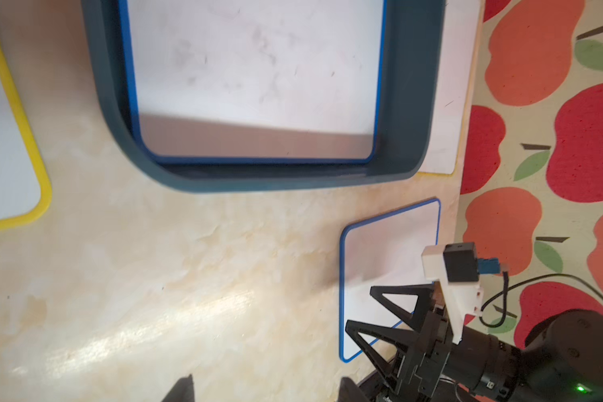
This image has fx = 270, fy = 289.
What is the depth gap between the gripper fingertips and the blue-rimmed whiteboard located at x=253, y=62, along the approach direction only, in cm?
Approx. 21.2 centimetres.
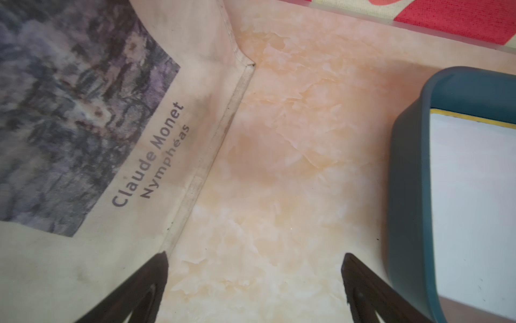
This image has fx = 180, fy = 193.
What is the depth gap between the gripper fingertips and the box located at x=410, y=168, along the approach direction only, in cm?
Approx. 9.0 centimetres.
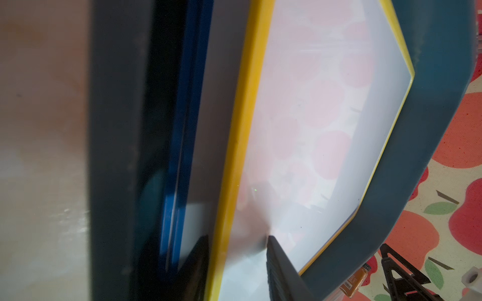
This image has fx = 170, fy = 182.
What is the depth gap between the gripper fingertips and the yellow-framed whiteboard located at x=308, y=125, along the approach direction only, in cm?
Approx. 2.1 centimetres.
